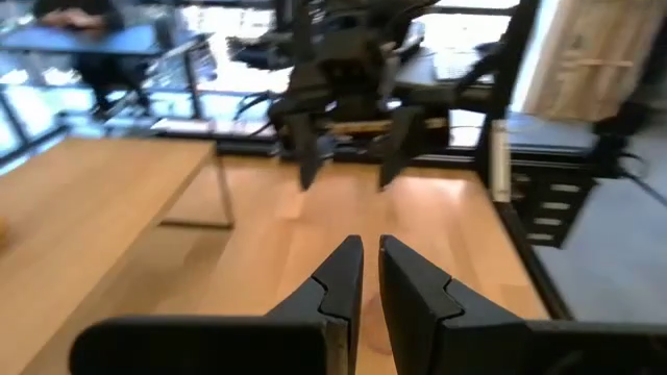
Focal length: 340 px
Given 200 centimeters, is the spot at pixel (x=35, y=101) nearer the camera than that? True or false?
False.

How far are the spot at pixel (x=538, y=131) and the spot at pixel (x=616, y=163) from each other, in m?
2.670

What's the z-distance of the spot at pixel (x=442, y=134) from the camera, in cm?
31.8

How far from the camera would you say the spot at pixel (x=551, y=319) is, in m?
0.412

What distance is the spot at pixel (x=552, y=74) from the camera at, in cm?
309.1

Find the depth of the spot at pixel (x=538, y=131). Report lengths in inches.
117.8

